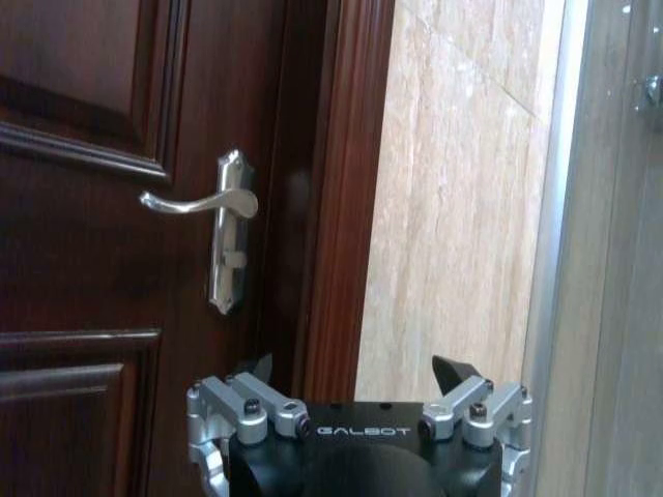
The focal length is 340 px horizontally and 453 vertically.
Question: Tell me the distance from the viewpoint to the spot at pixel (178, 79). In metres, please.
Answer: 0.366 metres

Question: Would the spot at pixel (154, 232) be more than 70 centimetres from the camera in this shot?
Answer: no

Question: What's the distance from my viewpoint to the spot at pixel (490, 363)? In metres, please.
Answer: 0.630 metres

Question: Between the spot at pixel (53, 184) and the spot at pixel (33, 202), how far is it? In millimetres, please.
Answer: 19 millimetres

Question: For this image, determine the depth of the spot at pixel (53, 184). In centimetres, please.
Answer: 31.1 centimetres

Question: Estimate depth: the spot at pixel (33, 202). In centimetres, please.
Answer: 30.4 centimetres

